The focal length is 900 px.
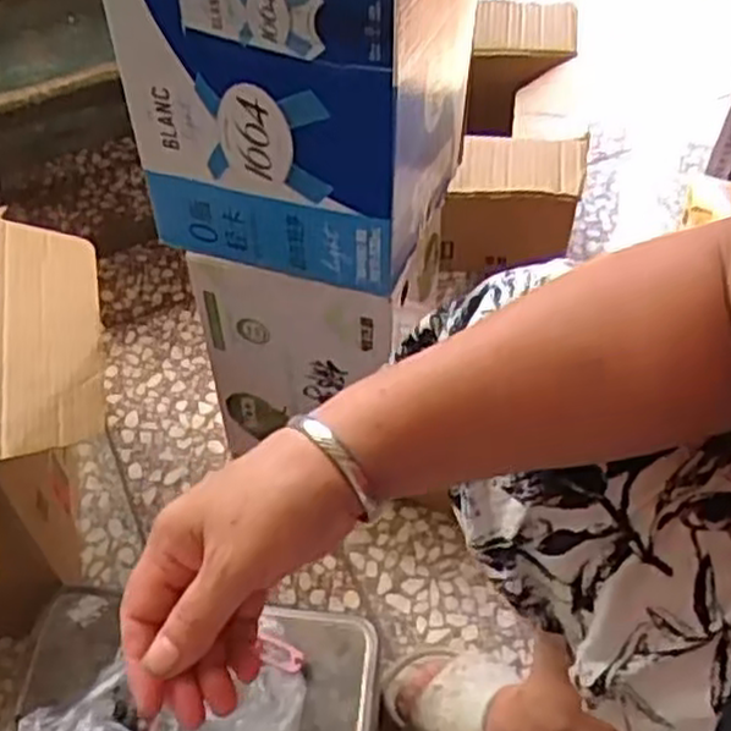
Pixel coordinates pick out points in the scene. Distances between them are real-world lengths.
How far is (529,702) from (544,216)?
666mm

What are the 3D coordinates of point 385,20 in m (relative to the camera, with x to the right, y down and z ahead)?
(0.011, -0.207, 0.533)

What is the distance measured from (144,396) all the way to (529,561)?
64.5cm

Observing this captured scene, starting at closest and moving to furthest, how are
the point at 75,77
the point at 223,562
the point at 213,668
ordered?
the point at 223,562 < the point at 213,668 < the point at 75,77

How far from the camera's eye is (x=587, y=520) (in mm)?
460

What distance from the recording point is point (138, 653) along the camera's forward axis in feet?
1.230

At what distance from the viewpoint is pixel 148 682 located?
1.194ft

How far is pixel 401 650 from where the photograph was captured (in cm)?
85.3

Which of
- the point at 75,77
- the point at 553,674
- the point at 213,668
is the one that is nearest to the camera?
the point at 213,668

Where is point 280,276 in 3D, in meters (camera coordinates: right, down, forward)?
(-0.070, -0.073, 0.729)

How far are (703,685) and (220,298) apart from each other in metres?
0.478

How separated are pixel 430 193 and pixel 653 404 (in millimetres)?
369

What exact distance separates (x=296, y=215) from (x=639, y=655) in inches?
14.76

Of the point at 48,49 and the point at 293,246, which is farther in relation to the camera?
the point at 48,49

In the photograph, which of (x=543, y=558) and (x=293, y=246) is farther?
(x=293, y=246)

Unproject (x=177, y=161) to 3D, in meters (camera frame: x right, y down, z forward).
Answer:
(-0.142, -0.154, 0.662)

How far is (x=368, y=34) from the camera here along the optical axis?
542 millimetres

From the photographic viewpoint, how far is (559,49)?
3.787 feet

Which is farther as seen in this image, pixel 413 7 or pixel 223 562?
pixel 413 7

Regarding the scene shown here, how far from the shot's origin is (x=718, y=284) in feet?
1.307

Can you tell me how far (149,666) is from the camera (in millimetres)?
361

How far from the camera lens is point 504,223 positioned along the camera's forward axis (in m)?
1.149

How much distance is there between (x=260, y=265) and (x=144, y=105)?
161 mm
